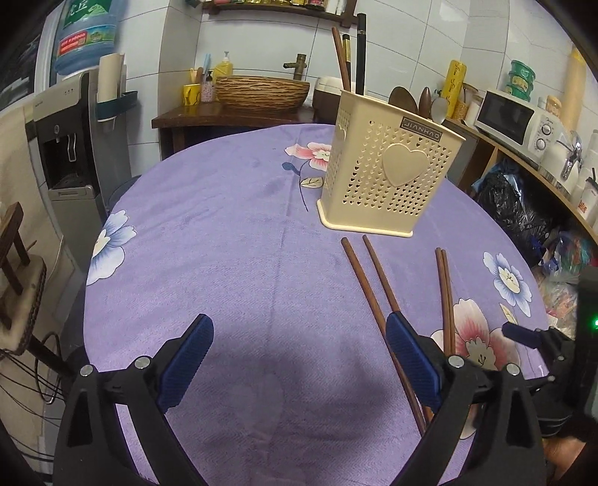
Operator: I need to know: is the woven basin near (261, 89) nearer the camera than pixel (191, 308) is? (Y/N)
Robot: N
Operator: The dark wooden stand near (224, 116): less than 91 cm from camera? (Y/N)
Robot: Y
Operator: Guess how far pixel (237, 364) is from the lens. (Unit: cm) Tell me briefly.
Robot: The picture puts pixel (237, 364) at a depth of 14.1 cm.
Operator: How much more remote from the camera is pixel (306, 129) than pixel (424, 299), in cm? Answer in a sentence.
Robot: Seen from the camera, pixel (306, 129) lies further off than pixel (424, 299) by about 30.9 cm.
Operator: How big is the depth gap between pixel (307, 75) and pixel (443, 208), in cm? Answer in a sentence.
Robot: Compared with pixel (443, 208), pixel (307, 75) is farther from the lens by 53.9 cm.
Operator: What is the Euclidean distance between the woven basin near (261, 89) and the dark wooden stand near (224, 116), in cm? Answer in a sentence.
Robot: A straight line from the woven basin near (261, 89) to the dark wooden stand near (224, 116) would be 15.8 cm long.
